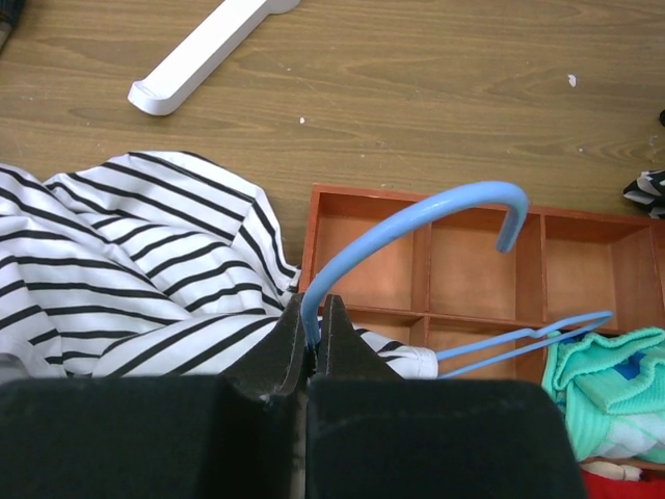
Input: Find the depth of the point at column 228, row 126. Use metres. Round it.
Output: Roughly 0.37 metres from the viewpoint.
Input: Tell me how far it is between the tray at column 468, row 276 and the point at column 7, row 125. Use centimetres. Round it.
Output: They're about 43 centimetres apart.
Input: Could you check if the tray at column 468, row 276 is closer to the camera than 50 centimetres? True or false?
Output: True.
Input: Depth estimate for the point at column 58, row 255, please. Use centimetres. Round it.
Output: 27 centimetres from the camera.
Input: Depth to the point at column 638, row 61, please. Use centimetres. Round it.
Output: 40 centimetres from the camera.
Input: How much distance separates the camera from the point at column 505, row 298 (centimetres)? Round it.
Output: 33 centimetres, roughly.
